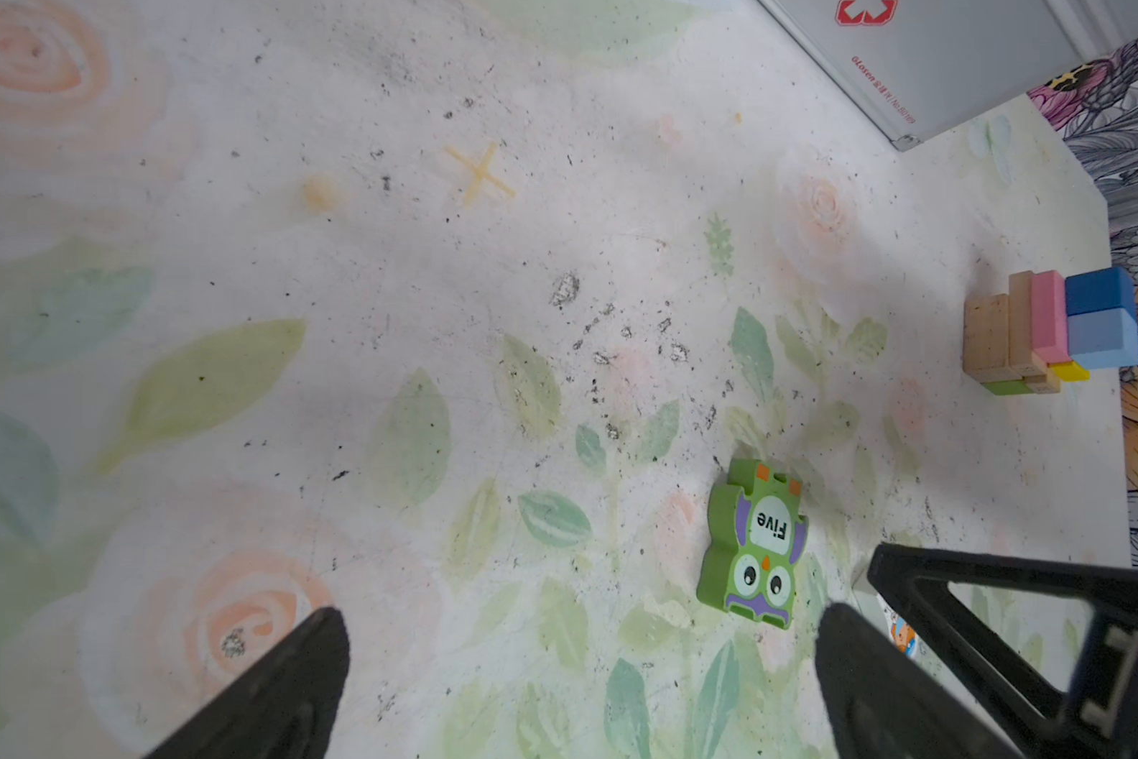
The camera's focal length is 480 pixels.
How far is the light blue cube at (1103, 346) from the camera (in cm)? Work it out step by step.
Real span: about 3.9 cm
Endpoints: (1100, 311), (1106, 367)
Span in the image = sqrt((1106 - 1100)^2 + (367 - 311)^2) = 56 px
Distance = focal length * real span / span in the image = 480 * 3.9 / 56 = 33.4 cm
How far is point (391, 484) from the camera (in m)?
0.177
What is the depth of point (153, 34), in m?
0.159
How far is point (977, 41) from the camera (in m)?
0.305
